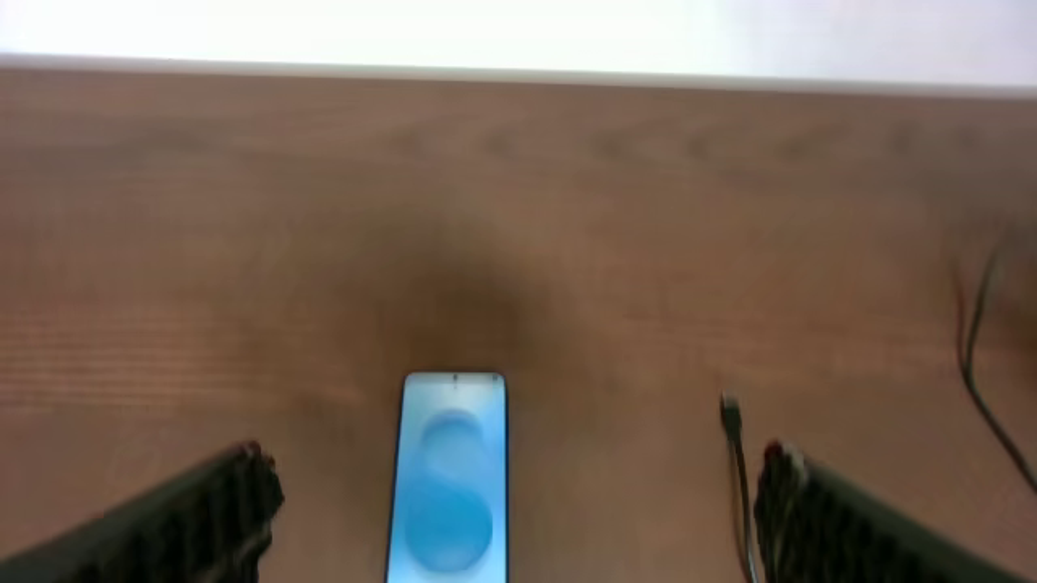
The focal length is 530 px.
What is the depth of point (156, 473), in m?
0.334
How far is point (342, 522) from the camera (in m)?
0.332
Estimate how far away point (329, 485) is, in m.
0.342
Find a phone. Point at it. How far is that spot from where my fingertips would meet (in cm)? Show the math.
Where the fingertips would meet: at (517, 478), depth ≈ 9.5 cm
Phone: at (448, 531), depth ≈ 32.7 cm
Forward = object depth - fingertip depth = 32.7 - 9.5 = 23.2 cm
Right of the fingertips ≈ -4.6 cm
Down from the fingertips ≈ 11.6 cm
Distance = sqrt(forward^2 + right^2 + down^2) = sqrt(23.2^2 + (-4.6)^2 + 11.6^2) = 26.3 cm
